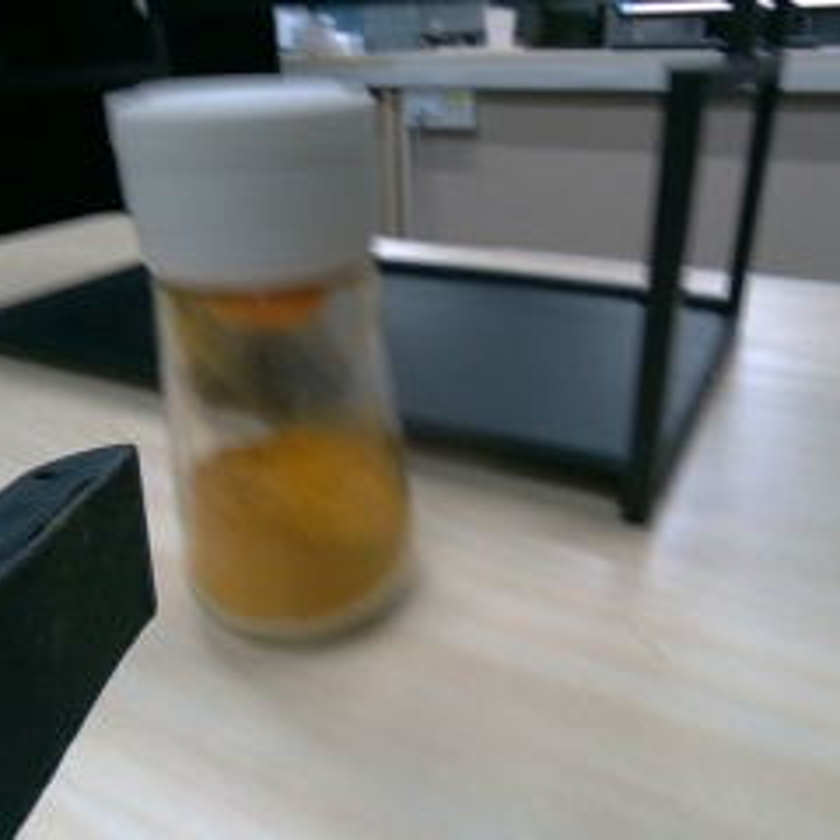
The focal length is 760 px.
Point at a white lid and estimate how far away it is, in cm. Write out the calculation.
Location: (246, 148)
Edges: (124, 182), (376, 182)
Apparent size = 376 - 124 = 252 px
Actual size ≈ 4.7 cm
Distance from the camera = focal length × actual size / apparent size = 760 × 4.7 / 252 = 14.2 cm
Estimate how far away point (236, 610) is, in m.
0.181
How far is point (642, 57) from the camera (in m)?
1.432
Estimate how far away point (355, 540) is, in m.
0.181
